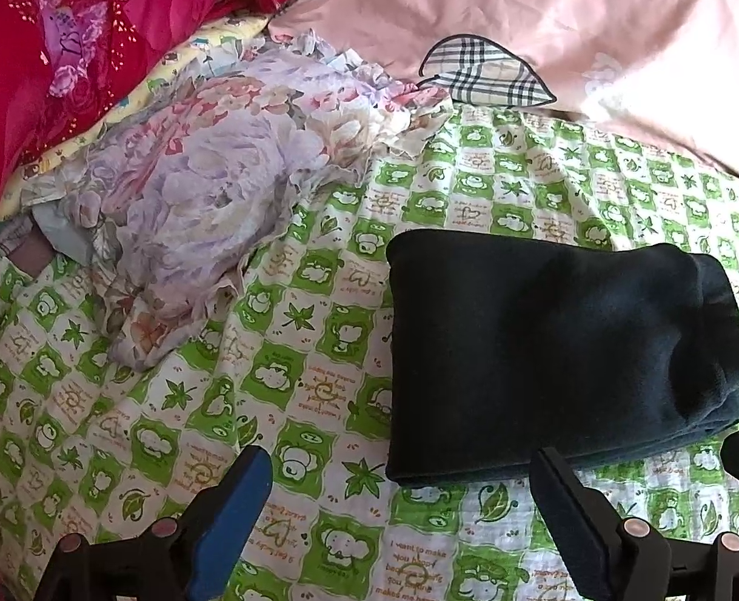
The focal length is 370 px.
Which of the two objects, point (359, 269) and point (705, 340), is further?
point (359, 269)

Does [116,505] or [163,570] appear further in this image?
[116,505]

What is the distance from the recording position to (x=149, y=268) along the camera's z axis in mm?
275

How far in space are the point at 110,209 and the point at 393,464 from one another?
317mm

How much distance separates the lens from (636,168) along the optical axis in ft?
1.10

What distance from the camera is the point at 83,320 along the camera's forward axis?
10.89 inches

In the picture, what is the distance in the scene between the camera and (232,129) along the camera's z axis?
31.7cm

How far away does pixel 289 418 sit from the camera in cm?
23.1

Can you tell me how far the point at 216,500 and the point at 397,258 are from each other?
18.3cm

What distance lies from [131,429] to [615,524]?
10.66 inches

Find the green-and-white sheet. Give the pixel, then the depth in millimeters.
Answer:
(408,578), 155 millimeters

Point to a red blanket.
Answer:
[2, 93]

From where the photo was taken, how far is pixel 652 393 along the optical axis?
6.17 inches

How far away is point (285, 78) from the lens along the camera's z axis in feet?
1.22

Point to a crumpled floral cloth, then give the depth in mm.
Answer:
(208, 196), 289 mm

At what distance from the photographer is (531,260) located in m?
0.21

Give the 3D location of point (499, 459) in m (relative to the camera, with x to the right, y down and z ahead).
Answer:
(0.059, 0.072, 0.152)

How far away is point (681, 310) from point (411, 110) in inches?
15.34

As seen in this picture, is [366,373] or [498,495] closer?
[498,495]

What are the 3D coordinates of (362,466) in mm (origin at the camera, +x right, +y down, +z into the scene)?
(-5, 96, 204)
